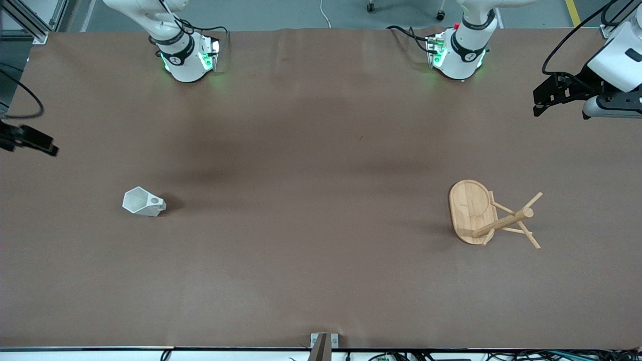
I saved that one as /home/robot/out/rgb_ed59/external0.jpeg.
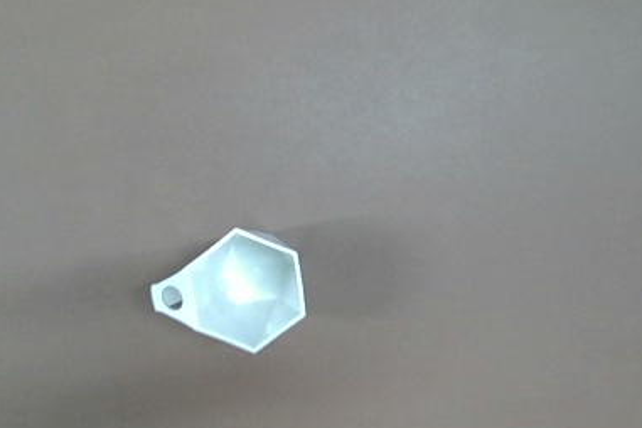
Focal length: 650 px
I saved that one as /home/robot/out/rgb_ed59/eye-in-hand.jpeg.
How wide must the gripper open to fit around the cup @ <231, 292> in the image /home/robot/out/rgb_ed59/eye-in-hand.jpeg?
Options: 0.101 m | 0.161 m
0.101 m
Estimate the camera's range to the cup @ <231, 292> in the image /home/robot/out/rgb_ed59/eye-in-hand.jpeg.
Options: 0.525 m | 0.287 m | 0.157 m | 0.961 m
0.525 m
